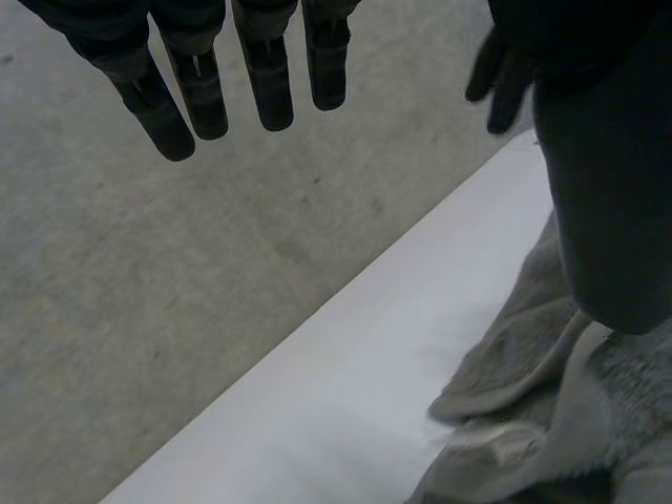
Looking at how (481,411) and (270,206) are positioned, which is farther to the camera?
(270,206)

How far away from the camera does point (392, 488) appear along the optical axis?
276mm

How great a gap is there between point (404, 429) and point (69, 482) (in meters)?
0.429

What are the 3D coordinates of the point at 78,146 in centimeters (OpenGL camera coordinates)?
(-32.5, 13.7, -51.2)

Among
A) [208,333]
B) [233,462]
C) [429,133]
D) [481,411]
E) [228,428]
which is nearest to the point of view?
[481,411]

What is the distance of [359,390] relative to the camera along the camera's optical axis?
0.396m

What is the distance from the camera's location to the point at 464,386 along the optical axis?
1.014 feet

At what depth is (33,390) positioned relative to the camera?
474mm

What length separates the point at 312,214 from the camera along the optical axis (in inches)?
26.31

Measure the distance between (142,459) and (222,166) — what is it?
16.04 inches

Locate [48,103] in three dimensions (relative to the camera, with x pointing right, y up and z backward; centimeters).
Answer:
(-35.3, 18.7, -50.0)

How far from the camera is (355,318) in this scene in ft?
1.780

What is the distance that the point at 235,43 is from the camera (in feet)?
2.038

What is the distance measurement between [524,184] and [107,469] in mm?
688

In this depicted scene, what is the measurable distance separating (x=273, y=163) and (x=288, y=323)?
25.0 centimetres

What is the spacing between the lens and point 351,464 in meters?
0.318

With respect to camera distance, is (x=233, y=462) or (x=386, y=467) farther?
(x=233, y=462)

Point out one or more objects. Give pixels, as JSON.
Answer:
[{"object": "towel", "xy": [524, 411]}]
